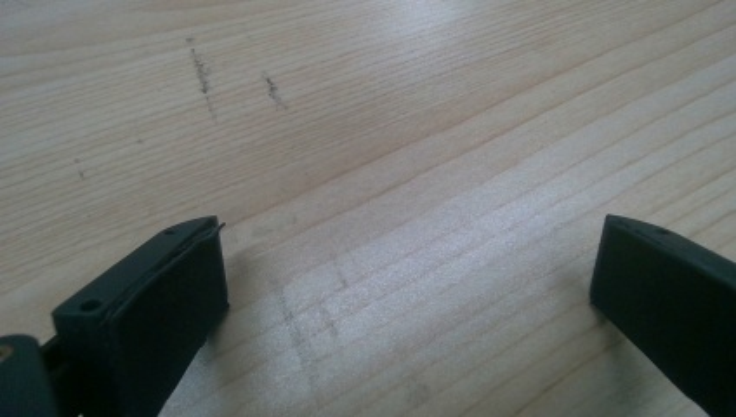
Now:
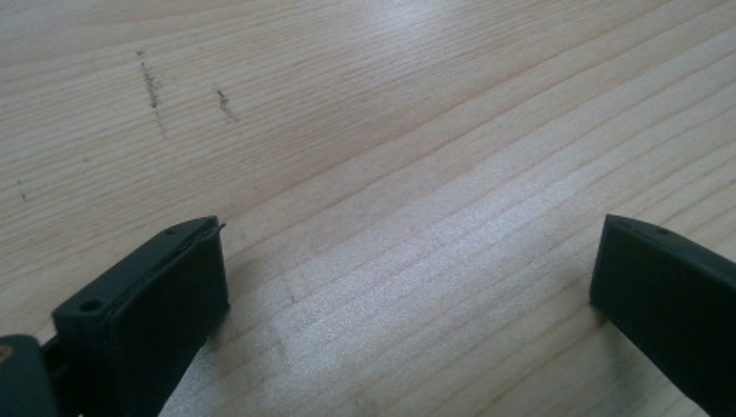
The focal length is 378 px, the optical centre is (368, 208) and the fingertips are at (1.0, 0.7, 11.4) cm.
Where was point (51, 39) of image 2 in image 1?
[104, 24]
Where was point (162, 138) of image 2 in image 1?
[213, 122]
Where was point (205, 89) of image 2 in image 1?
[254, 76]
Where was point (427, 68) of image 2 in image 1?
[474, 63]
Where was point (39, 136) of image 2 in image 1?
[94, 117]
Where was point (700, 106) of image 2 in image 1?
out of view
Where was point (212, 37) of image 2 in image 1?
[260, 26]
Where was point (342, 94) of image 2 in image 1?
[390, 86]
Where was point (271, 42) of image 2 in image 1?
[318, 33]
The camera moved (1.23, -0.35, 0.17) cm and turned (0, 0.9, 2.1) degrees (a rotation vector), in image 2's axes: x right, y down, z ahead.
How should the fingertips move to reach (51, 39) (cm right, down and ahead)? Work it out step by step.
In image 1: (104, 24)
Lens distortion: small
With the camera's turn undone = (104, 24) rotated by (0, -0.9, -2.1) degrees = (88, 32)
Parallax in x = 88 - 51 = 37 px
Pixels from centre = 88 - 368 = -280 px
Depth = (focal length * move right - pixels from centre * move ahead) / parallax = (378 * 1.23 - (-280) * 0.17) / 37 = (464.94 - (-47.6)) / 37 = 512.54 / 37 = 13.9 cm
Right of the camera: about -11.8 cm
Down from the camera: about -6.3 cm
Offset = (right, down, depth) - fingertips = (-11.8, -6.3, 13.9) - (1.0, 0.7, 11.4) = (-12.8, -7.0, 2.5) cm
Is that point where the fingertips would close? no
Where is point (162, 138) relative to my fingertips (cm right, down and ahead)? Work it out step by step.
In image 1: (213, 122)
Lens distortion: small
With the camera's turn undone = (213, 122) rotated by (0, -0.9, -2.1) degrees = (203, 127)
Parallax in x = 203 - 162 = 41 px
Pixels from centre = 203 - 368 = -165 px
Depth = (focal length * move right - pixels from centre * move ahead) / parallax = (378 * 1.23 - (-165) * 0.17) / 41 = (464.94 - (-28.05)) / 41 = 492.99 / 41 = 12.0 cm
Right of the camera = (x - centre x) * depth / focal length = (162 - 368) * 12.0 / 378 = -6.5 cm
Down from the camera = (y - centre y) * depth / focal length = (138 - 208) * 12.0 / 378 = -2.2 cm
Offset = (right, down, depth) - fingertips = (-6.5, -2.2, 12.0) - (1.0, 0.7, 11.4) = (-7.5, -2.9, 0.6) cm
Is that point where the fingertips would close? no
